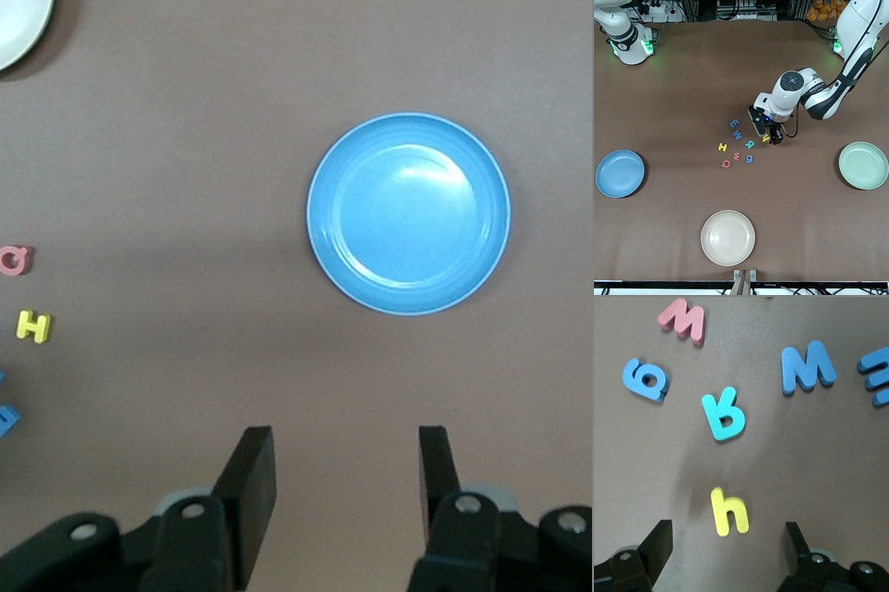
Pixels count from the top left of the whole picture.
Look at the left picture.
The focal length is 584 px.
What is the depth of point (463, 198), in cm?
57.8
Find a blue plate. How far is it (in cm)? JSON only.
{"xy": [409, 214], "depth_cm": 58.3}
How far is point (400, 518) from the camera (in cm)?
63.0
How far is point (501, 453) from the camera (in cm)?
61.4
